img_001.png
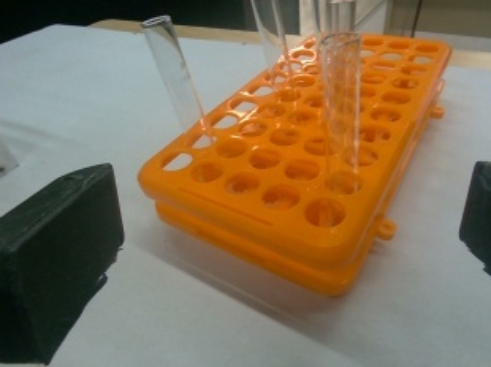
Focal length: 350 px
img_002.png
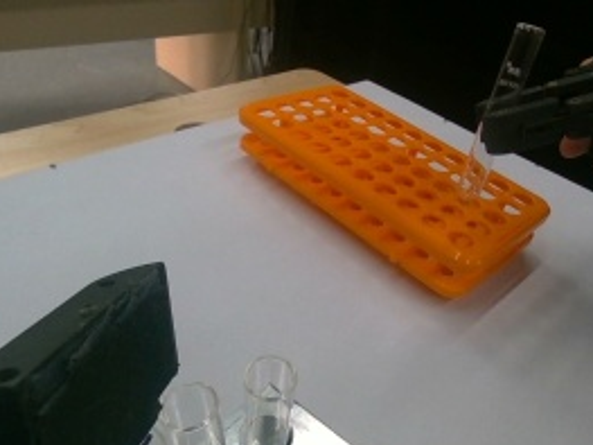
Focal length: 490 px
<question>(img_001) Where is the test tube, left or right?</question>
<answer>left</answer>
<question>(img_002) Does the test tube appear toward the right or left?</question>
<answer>right</answer>
